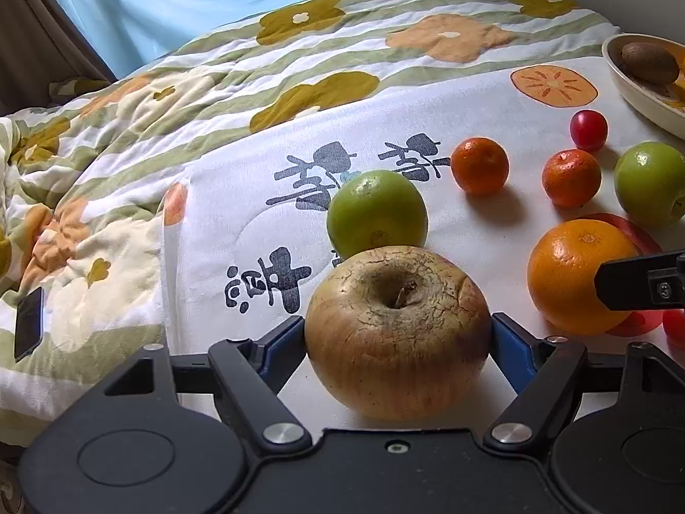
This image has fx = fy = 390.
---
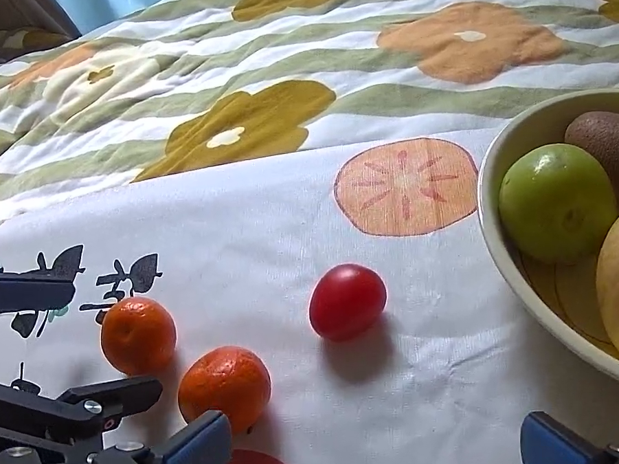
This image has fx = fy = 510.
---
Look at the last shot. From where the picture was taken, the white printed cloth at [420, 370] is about 0.213 metres away.
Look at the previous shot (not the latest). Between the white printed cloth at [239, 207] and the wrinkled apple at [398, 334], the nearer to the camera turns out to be the wrinkled apple.
